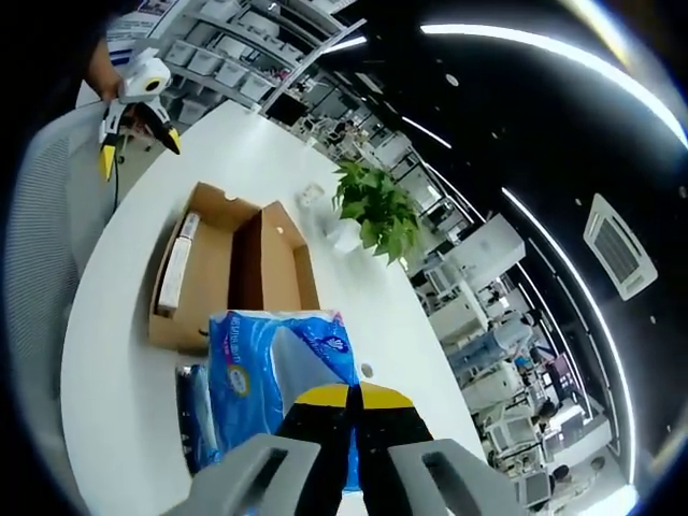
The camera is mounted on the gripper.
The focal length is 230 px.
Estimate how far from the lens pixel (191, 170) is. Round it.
Roughly 0.44 m
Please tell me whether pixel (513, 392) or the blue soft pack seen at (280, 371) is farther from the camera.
Pixel (513, 392)
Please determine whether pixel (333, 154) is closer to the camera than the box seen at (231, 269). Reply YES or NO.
NO
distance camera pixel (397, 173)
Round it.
Roughly 5.83 m
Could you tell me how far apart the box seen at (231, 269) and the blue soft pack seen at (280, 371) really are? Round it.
Roughly 0.34 m
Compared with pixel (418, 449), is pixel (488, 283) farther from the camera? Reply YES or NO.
YES
